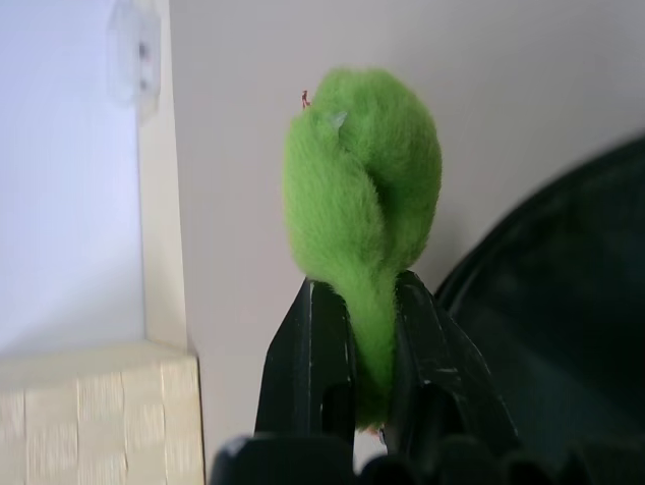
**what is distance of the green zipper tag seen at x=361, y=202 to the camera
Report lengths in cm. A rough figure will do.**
7 centimetres.

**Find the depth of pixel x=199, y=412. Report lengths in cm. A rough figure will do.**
35 centimetres.

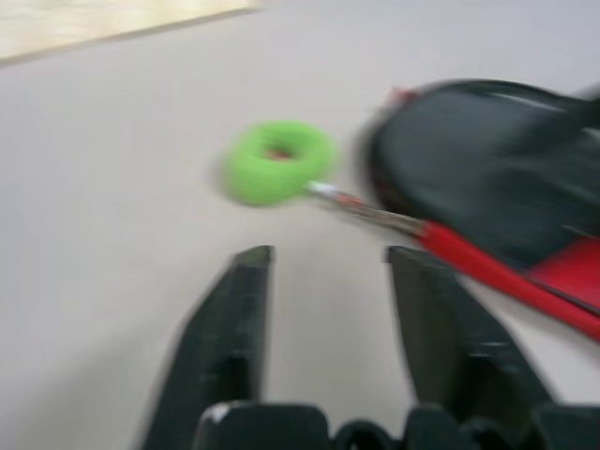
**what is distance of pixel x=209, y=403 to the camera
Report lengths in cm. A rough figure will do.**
7 centimetres.

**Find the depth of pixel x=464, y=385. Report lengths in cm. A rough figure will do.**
7 centimetres.

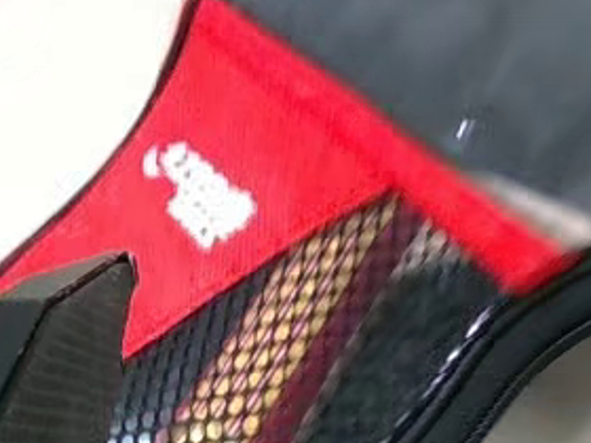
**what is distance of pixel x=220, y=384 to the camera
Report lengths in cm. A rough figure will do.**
18 centimetres.

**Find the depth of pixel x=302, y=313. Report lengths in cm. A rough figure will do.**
18 centimetres.

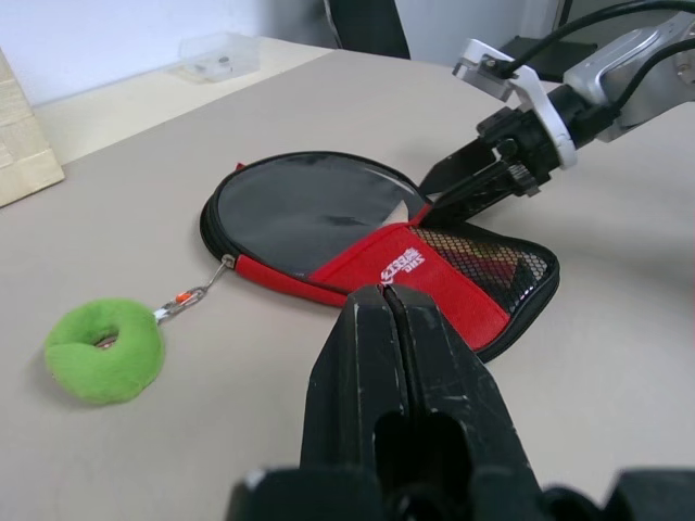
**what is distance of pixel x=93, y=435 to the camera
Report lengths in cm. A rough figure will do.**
21 centimetres.

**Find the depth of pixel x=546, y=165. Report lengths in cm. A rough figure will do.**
29 centimetres.

